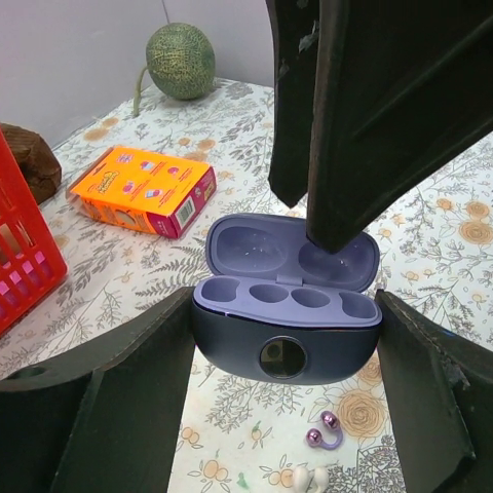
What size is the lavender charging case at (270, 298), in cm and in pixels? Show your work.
Physical span ≈ 6.0 cm
Opposite edges: (195, 290), (379, 310)
Apparent span = √((379 − 195)² + (310 − 290)²) = 185 px
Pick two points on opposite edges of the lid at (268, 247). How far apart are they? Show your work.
Physical span ≈ 6.2 cm
Opposite edges: (208, 240), (378, 261)
Apparent span = √((378 − 208)² + (261 − 240)²) = 171 px
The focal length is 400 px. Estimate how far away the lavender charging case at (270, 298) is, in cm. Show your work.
Distance = focal length × physical span / apparent span = 400 × 6.0 / 185 = 13.0 cm
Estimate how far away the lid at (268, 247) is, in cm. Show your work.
Distance = focal length × physical span / apparent span = 400 × 6.2 / 171 = 14.5 cm
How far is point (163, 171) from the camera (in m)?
0.516
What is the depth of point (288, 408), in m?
0.345
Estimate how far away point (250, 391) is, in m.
0.357
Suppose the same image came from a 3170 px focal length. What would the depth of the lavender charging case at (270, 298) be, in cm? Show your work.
Distance = focal length × physical span / apparent span = 3170 × 6.0 / 185 = 102.8 cm
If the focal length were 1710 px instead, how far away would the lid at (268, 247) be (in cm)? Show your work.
Distance = focal length × physical span / apparent span = 1710 × 6.2 / 171 = 62.0 cm
